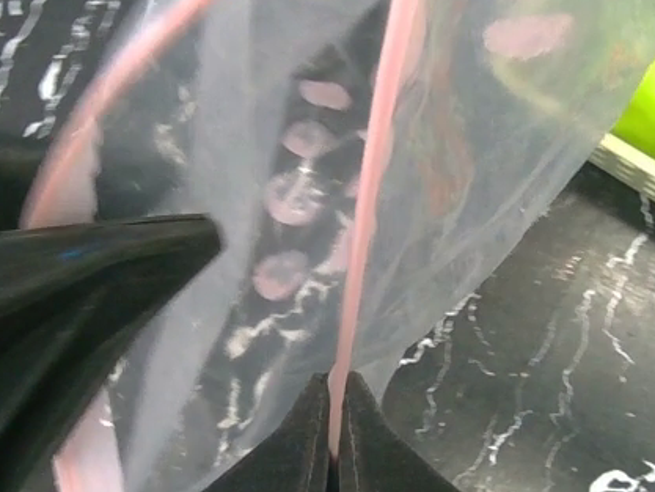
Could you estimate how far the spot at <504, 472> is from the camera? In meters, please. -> 0.343
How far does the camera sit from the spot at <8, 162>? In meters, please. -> 0.137
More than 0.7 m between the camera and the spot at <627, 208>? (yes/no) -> no
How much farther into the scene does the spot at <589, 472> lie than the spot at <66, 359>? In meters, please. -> 0.189
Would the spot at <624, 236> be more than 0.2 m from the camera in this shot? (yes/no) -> yes
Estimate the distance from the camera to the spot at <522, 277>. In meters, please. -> 0.352
